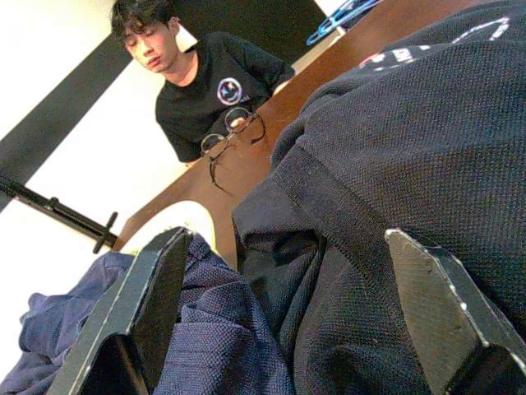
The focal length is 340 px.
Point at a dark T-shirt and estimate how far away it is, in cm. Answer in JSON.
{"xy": [238, 74], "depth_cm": 98.3}
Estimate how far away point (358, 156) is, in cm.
13.0
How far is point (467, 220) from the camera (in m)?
0.095
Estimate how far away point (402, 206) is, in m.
0.109
